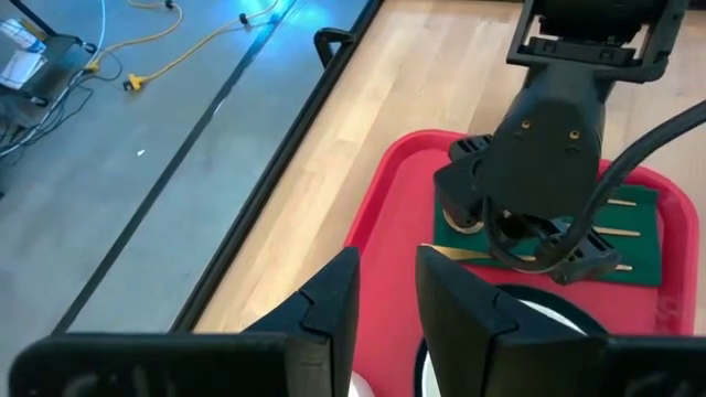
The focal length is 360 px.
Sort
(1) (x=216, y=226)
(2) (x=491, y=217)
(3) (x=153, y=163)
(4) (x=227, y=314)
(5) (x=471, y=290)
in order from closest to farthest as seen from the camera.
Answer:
(5) (x=471, y=290) < (2) (x=491, y=217) < (4) (x=227, y=314) < (1) (x=216, y=226) < (3) (x=153, y=163)

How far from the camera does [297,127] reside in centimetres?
57.7

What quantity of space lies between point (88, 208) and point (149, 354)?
7.575 ft

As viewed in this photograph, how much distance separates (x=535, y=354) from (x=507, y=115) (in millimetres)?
189

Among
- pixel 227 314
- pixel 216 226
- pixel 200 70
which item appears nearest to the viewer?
pixel 227 314

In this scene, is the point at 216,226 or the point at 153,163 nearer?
the point at 216,226

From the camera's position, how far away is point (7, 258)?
6.091ft

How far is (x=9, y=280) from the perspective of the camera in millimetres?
1783

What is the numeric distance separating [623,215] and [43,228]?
248.7cm

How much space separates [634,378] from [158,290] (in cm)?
177.4

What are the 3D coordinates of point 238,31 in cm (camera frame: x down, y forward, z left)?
(-110.7, 229.2, 76.0)

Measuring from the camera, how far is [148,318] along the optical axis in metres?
1.48

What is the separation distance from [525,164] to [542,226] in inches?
3.73

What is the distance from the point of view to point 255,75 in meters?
2.05

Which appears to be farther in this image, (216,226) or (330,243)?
(216,226)

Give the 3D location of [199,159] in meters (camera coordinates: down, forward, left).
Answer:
(-0.223, 1.836, 0.812)

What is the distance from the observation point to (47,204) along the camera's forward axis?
6.471 feet

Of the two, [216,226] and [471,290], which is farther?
[216,226]

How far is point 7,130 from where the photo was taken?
236.4 cm

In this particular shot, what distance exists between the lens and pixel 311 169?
1.798 ft

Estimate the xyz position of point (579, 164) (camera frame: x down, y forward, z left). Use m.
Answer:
(-0.021, 0.196, -0.123)

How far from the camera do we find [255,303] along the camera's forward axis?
0.47 meters

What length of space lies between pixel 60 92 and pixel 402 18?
2834 millimetres
